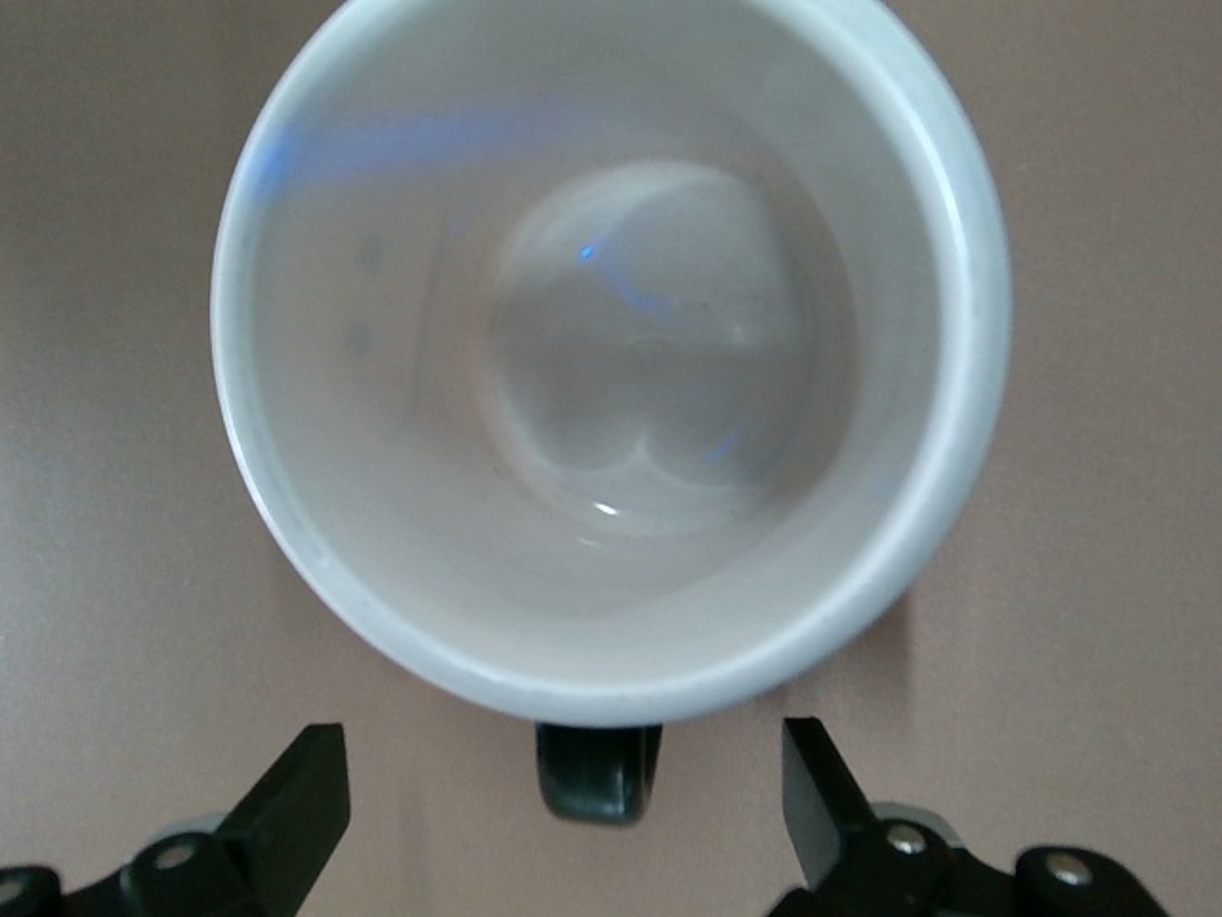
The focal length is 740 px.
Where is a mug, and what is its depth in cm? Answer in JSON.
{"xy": [613, 300], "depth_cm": 16.6}
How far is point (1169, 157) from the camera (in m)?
0.148
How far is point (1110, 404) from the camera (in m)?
0.155
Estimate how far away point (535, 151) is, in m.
0.147
